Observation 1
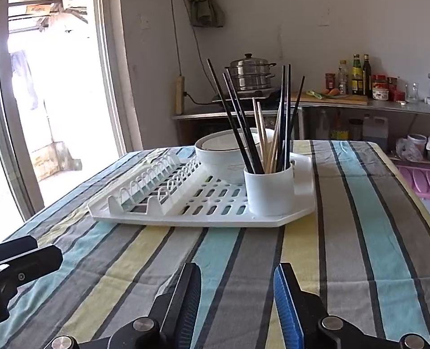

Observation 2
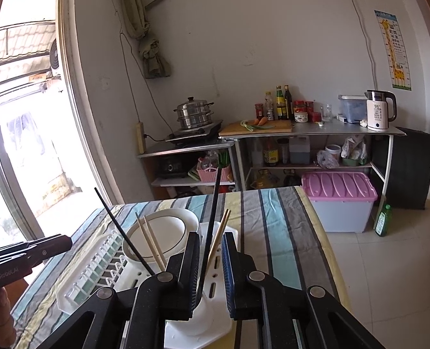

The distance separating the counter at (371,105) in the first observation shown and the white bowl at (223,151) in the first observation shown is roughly 103.0 cm.
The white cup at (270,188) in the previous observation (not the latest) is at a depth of 35.1 cm.
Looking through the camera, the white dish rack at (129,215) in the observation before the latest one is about 43.1 cm away.
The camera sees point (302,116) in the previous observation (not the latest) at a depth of 131.7 cm.
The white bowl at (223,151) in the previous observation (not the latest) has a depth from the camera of 44.5 cm.
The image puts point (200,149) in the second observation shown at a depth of 120.9 cm.
